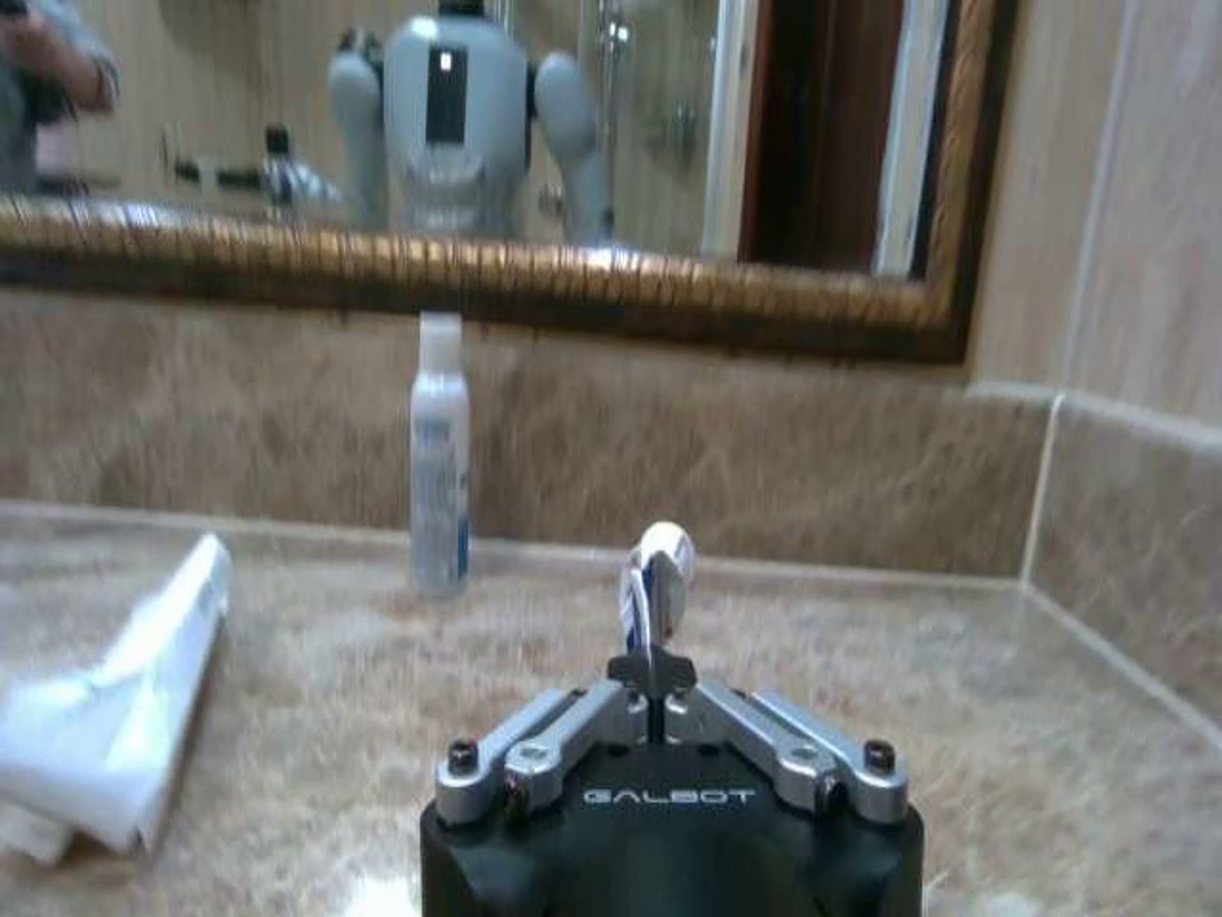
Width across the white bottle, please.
about 3.8 cm
